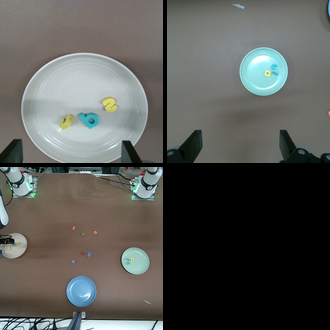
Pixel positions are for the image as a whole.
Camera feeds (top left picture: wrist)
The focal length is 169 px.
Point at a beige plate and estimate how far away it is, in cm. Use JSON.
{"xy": [74, 79], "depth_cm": 26.7}
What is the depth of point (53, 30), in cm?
25.0
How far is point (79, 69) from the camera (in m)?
0.260
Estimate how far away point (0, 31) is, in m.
0.253
